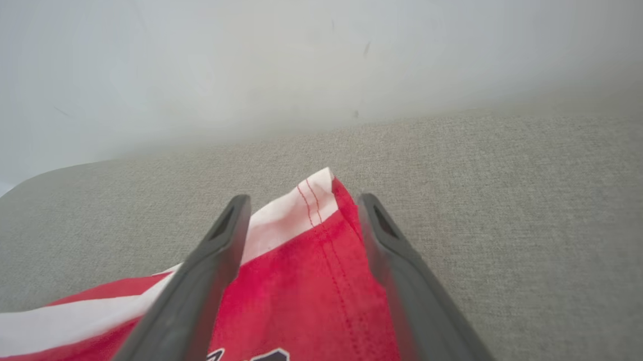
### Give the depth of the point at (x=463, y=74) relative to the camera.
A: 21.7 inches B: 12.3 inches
B

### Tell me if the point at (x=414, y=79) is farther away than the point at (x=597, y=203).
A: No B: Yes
B

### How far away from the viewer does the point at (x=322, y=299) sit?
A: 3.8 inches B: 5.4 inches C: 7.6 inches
B

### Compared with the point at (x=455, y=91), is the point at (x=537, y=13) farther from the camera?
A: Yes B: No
B

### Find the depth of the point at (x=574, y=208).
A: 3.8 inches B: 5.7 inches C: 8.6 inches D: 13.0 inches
B

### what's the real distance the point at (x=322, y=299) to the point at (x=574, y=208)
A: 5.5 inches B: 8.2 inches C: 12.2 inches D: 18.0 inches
A

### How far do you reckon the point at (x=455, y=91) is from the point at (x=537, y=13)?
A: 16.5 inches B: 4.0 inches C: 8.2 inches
B

